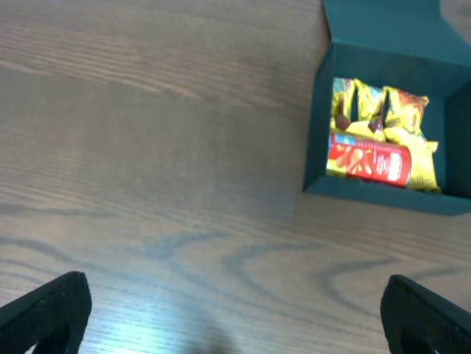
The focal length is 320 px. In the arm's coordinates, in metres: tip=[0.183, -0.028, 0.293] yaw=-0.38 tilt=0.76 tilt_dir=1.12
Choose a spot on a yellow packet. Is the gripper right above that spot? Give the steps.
Yellow packet: pixel (406, 104)
Spot straight below the gripper: (215, 280)
Gap right in the picture ~ 0.251 m
Gap up in the picture ~ 0.228 m
Picture right, in the arm's axes = (cos(yaw), sin(yaw)) = (cos(-0.38), sin(-0.38)) = (0.929, -0.371)
Picture up, in the arm's axes = (-sin(yaw), cos(yaw)) = (0.371, 0.929)
Move = gap right * picture right + gap up * picture up = 0.251 * (0.929, -0.371) + 0.228 * (0.371, 0.929) = (0.318, 0.119) m
Goal = tip + move = (0.183, -0.028) + (0.318, 0.119) = (0.501, 0.091) m
Length of the move = sqrt(0.318**2 + 0.119**2) = 0.340 m
Lined up (within 0.02 m)? 0.340 >= 0.02, so no
